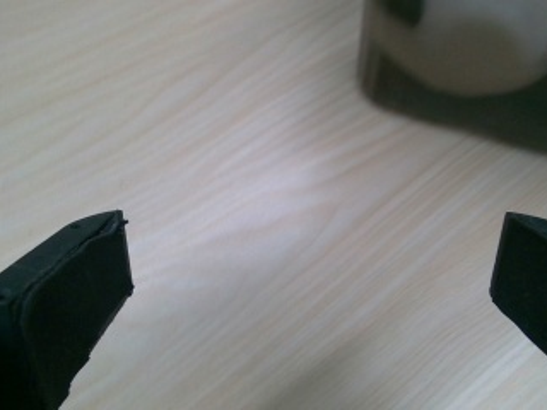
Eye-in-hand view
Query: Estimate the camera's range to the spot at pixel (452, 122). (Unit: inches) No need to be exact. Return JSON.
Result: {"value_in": 8}
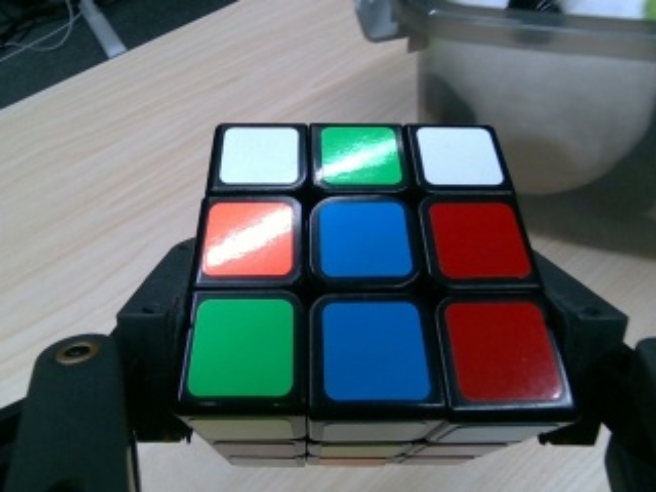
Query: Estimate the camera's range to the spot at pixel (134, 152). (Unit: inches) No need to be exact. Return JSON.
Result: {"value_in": 13}
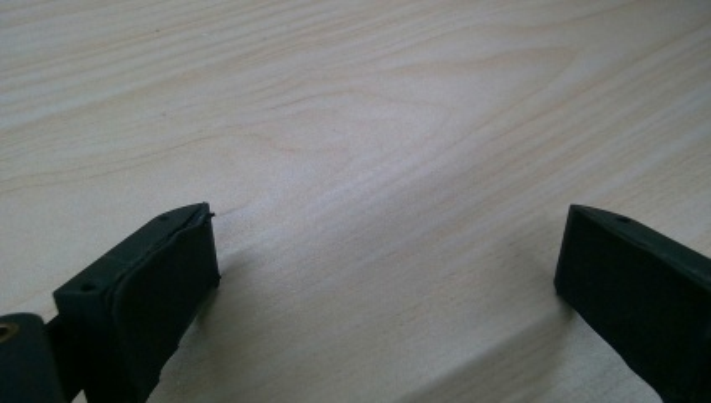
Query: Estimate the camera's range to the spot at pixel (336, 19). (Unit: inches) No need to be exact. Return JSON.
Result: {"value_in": 6}
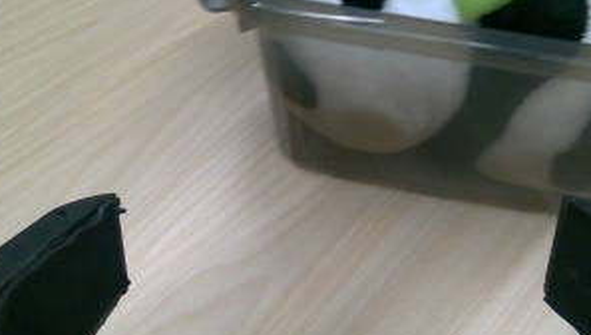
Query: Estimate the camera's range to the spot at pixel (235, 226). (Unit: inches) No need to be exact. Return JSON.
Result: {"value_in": 10}
